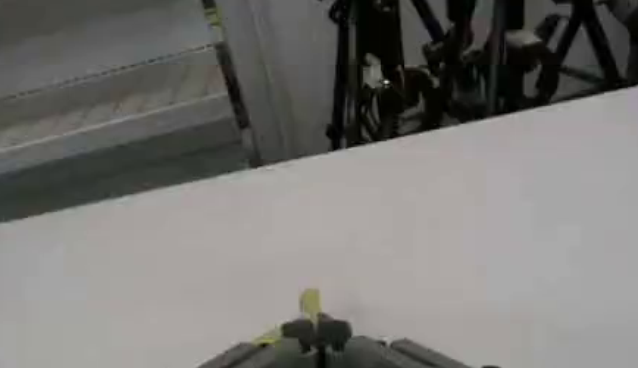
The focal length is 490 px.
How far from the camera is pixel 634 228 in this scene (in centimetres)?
24.4

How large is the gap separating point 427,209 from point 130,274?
0.187 metres

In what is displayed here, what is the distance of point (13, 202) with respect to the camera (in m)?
1.147

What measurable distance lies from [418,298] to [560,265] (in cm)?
6.9

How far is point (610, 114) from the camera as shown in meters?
0.352

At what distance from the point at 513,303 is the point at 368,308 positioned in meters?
0.066

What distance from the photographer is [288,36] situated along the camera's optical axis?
1.272 metres

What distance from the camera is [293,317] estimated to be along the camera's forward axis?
23.5 cm

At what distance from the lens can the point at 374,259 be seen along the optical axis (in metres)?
0.263

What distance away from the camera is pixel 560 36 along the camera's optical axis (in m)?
1.092

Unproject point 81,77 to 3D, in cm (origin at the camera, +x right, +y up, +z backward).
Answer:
(-54.0, 24.0, -111.0)

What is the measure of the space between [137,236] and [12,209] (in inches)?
40.20

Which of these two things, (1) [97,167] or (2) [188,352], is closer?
(2) [188,352]

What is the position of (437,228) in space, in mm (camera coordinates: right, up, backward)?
(67, -26, -276)

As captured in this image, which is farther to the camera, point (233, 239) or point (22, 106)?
point (22, 106)

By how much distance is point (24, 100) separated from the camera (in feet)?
3.476

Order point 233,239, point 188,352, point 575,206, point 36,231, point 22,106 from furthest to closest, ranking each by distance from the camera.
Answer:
1. point 22,106
2. point 36,231
3. point 233,239
4. point 575,206
5. point 188,352

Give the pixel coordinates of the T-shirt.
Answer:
(309,303)
